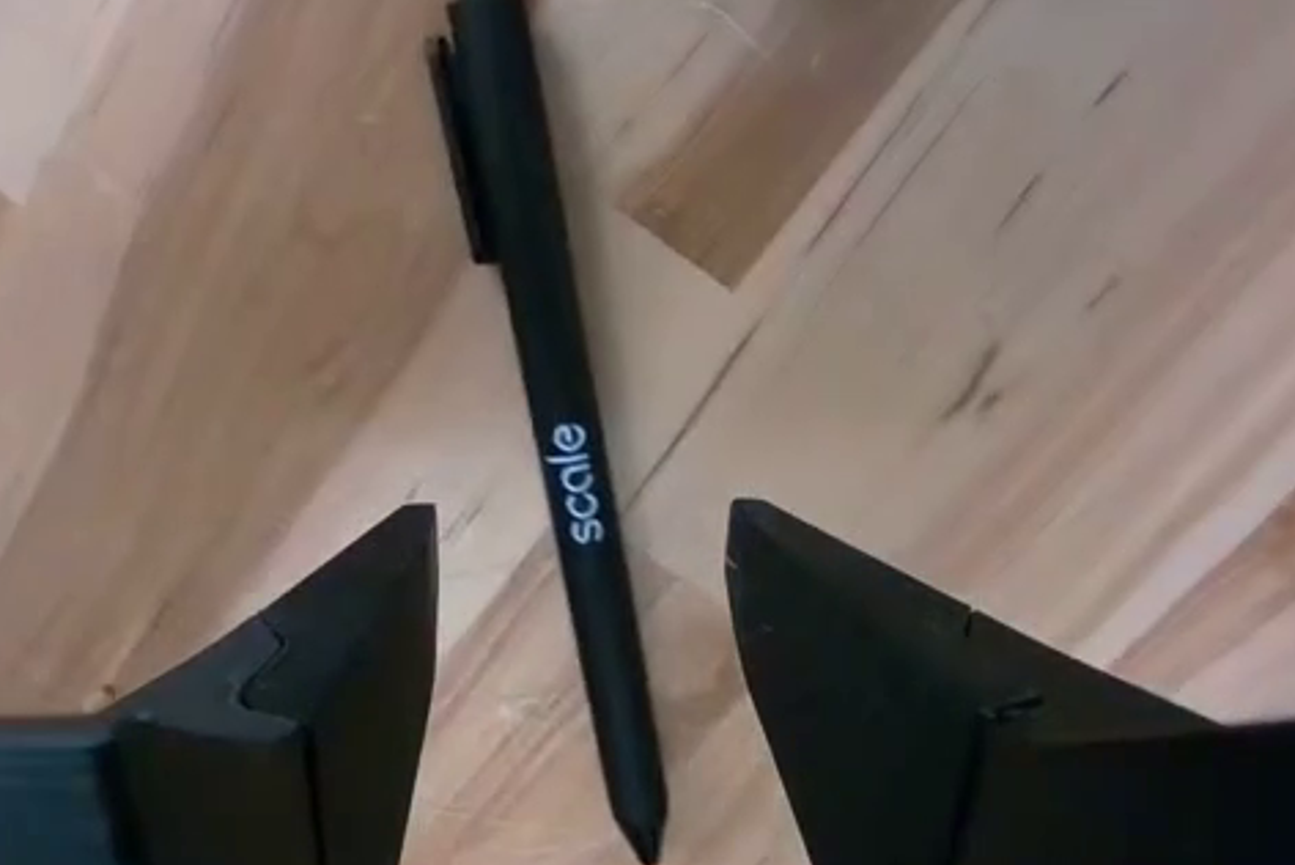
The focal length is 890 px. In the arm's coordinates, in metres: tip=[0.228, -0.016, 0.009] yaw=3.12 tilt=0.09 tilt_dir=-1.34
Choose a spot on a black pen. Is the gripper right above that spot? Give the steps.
Black pen: at (539, 361)
Where the gripper would land: (591, 491)
Error right in the image: about -0.007 m
Error up in the image: about 0.019 m
Image right, in the arm's axes = (cos(yaw), sin(yaw)) = (cos(3.12), sin(3.12)) = (-1.000, 0.022)
Image up, in the arm's axes = (-sin(yaw), cos(yaw)) = (-0.022, -1.000)
Move = error right * image right + error up * image up = -0.007 * (-1.000, 0.022) + 0.019 * (-0.022, -1.000) = (0.007, -0.019) m
Target = tip + move = (0.228, -0.016) + (0.007, -0.019) = (0.235, -0.035) m
Distance to move = sqrt(0.007^2 + (-0.019)^2) = 0.02025 m
Lined up (within 0.02 m)? 0.02025 >= 0.02, so no
